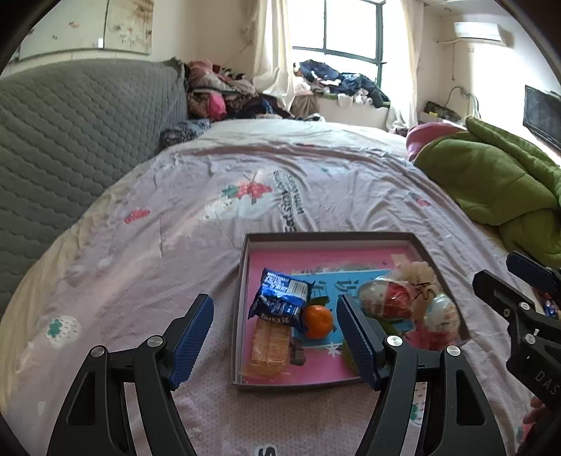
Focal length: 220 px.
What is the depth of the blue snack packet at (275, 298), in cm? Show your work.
True span ≈ 5.1 cm
Edges: (256, 293), (304, 306)
Span in pixels = √((304 − 256)² + (306 − 293)²) = 50 px
Depth = focal length × true span / span in pixels = 220 × 5.1 / 50 = 22.4 cm
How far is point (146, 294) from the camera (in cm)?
26.7
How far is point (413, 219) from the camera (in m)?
0.425
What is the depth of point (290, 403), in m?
0.176
